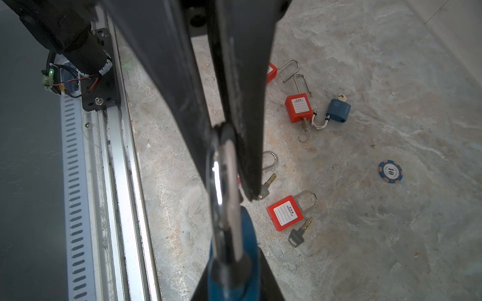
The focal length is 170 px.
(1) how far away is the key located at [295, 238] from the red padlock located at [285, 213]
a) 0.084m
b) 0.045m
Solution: b
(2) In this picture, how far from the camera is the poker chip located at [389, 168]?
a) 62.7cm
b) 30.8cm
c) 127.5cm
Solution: b
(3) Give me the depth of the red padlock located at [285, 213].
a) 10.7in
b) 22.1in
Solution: a
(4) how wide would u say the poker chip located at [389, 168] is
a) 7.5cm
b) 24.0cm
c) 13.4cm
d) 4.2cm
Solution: d
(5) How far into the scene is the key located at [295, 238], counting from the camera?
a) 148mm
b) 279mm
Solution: b
